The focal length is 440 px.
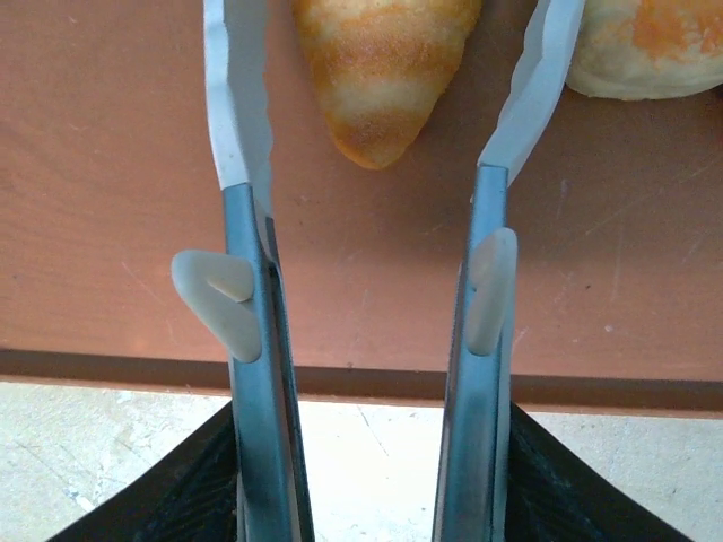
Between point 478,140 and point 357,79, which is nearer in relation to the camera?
point 357,79

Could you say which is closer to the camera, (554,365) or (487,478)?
(487,478)

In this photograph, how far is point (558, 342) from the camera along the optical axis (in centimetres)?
16.7

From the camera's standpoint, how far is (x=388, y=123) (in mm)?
138

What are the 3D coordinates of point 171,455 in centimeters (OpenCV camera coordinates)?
(-3.0, 2.9, 6.8)

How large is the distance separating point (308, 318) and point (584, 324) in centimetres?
10.5

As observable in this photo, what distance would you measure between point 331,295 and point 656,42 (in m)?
0.128

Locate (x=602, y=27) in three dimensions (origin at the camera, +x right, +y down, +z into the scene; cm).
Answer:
(6.6, -6.6, 12.0)

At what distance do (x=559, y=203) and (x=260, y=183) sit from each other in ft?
0.378

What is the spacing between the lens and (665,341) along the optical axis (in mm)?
163

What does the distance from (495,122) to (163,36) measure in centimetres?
13.2

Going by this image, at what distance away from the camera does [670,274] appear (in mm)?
160

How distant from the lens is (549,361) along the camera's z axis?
168 millimetres

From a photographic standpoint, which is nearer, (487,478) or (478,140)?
(487,478)

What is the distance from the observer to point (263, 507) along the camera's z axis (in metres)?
0.076

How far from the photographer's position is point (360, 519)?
184 mm

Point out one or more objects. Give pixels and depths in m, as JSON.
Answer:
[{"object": "striped roll", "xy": [384, 68], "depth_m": 0.133}, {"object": "brown tray", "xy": [114, 169], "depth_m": 0.178}]

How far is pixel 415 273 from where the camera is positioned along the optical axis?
0.557 ft
